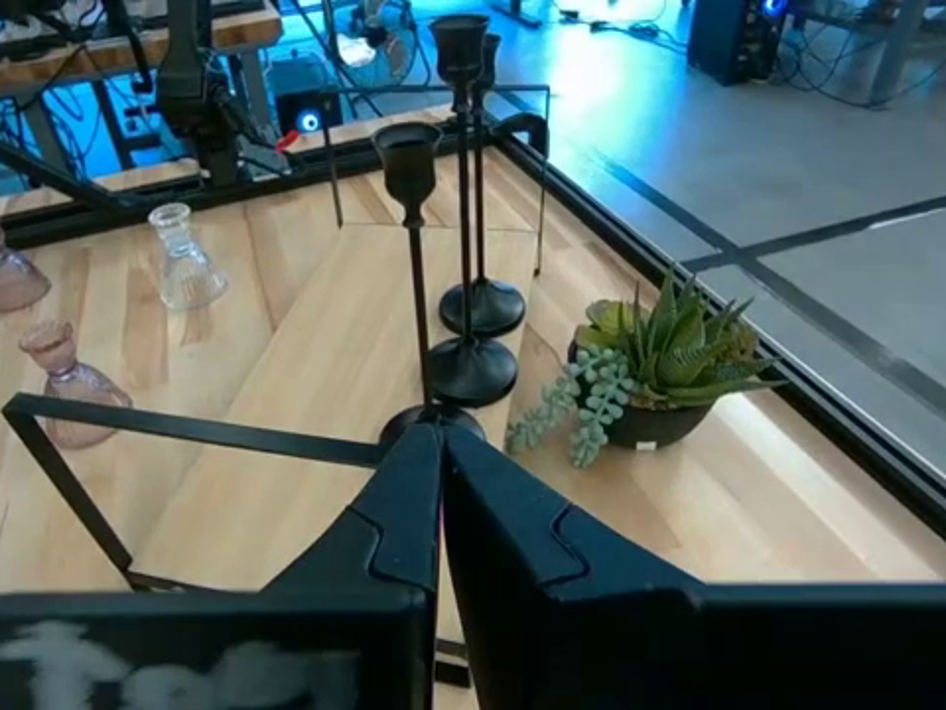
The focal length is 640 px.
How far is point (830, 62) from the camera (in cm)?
315.9
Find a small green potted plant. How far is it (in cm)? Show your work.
Pixel: (661, 357)
Edges: (523, 417), (750, 327)
Size in the image = √((750 - 523)² + (417 - 327)²) = 244 px
Actual size ≈ 15.8 cm
Distance = focal length × actual size / size in the image = 640 × 15.8 / 244 = 41.4 cm
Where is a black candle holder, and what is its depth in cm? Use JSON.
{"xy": [406, 141], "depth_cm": 36.8}
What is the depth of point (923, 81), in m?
2.966
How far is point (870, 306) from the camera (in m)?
1.813
